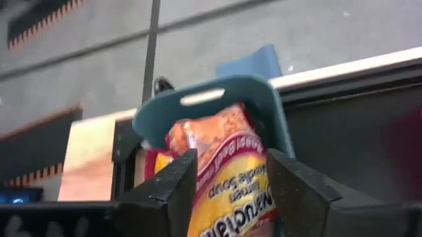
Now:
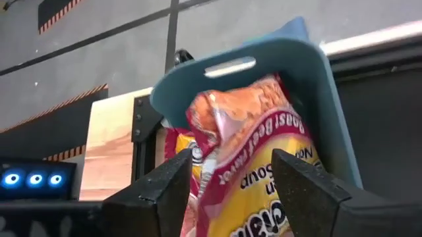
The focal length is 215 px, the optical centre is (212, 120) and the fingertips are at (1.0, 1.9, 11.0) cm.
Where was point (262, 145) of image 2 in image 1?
[226, 163]
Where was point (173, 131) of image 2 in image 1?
[152, 151]
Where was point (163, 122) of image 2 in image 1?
[142, 143]
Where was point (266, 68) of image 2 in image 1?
[233, 98]
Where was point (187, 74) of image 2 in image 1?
[166, 102]
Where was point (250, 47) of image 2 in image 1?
[219, 81]
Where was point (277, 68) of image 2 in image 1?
[242, 97]
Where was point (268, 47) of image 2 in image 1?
[233, 82]
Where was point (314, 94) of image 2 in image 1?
[271, 119]
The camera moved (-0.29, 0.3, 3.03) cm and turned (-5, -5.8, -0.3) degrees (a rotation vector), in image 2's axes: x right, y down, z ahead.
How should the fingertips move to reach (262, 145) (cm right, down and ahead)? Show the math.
Same point in image 1: (226, 163)
Lens distortion: small
Corrected for the turn = (226, 163) rotated by (5, 5.8, 0.3) degrees = (248, 144)
Parallax in x = 248 - 262 = -14 px
Pixels from centre = 248 - 212 = 36 px
Depth = (focal length * move right - pixels from centre * move ahead) / parallax = (215 * (-0.29) - 36 * 3.03) / (-14) = (-62.35 - 109.08) / (-14) = -171.43 / (-14) = 12.2 cm
Right of the camera = (x - centre x) * depth / focal length = (262 - 212) * 12.2 / 215 = 2.8 cm
Down from the camera = (y - centre y) * depth / focal length = (145 - 120) * 12.2 / 215 = 1.4 cm
From the fingertips = (right, down, depth) - fingertips = (2.8, 1.4, 12.2) - (1.0, 1.9, 11.0) = (1.8, -0.5, 1.2) cm
Would closing now pinch that exact spot? maybe
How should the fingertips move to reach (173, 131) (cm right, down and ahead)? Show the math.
Same point in image 1: (152, 151)
Lens distortion: small
Corrected for the turn = (152, 151) rotated by (5, 5.8, 0.3) degrees = (175, 131)
Parallax in x = 175 - 173 = 2 px, too small to triangulate
Estimated depth: about 20.6 cm
Right of the camera = (x - centre x) * depth / focal length = (173 - 212) * 20.6 / 215 = -3.7 cm
Down from the camera = (y - centre y) * depth / focal length = (131 - 120) * 20.6 / 215 = 1.1 cm
From the fingertips = (right, down, depth) - fingertips = (-3.7, 1.1, 20.6) - (1.0, 1.9, 11.0) = (-4.7, -0.8, 9.6) cm
Would closing now pinch that exact spot? no
